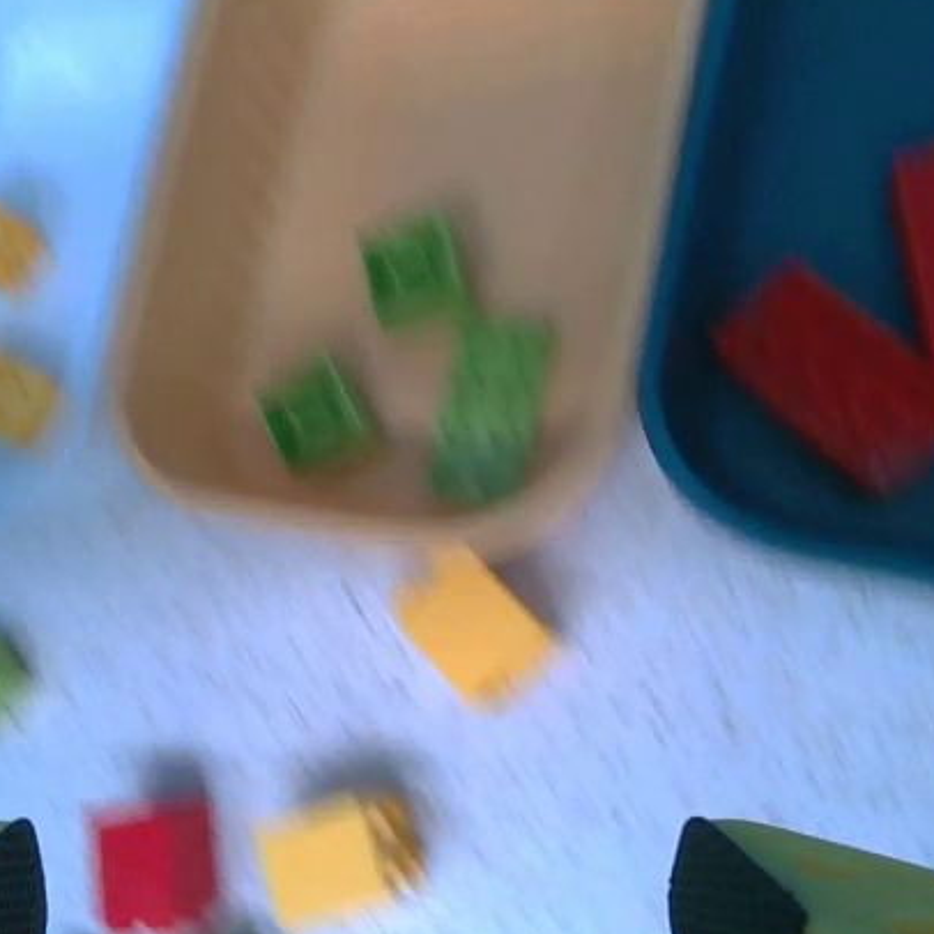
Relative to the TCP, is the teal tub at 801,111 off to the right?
Yes

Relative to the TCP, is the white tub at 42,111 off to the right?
No

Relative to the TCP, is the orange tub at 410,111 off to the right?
Yes

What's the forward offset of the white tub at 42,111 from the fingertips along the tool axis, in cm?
38.5

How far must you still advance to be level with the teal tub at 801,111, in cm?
24.2

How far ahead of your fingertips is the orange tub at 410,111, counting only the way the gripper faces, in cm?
30.3

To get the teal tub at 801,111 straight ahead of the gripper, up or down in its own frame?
up

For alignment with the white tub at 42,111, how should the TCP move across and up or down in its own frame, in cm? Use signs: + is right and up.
-14.2, 6.4

